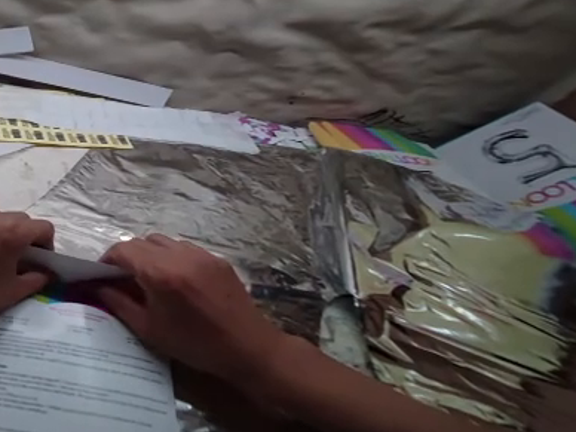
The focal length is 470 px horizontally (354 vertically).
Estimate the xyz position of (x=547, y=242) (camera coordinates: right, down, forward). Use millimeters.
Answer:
(262, 26, 757)

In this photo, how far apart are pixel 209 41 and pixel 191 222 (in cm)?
30.4

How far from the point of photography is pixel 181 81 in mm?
630

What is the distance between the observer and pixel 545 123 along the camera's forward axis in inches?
31.80

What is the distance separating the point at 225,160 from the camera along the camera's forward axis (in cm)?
62.3

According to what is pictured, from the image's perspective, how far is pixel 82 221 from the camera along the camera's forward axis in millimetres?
418

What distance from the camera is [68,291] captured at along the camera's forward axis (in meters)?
0.350

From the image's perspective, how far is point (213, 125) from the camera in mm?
665

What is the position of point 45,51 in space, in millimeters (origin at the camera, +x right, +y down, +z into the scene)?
(-268, -264, 504)

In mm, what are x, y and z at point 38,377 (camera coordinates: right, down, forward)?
(-143, 138, 289)

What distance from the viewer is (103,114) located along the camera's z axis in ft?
1.890

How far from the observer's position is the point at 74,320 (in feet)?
1.089

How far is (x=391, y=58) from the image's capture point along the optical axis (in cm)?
70.4
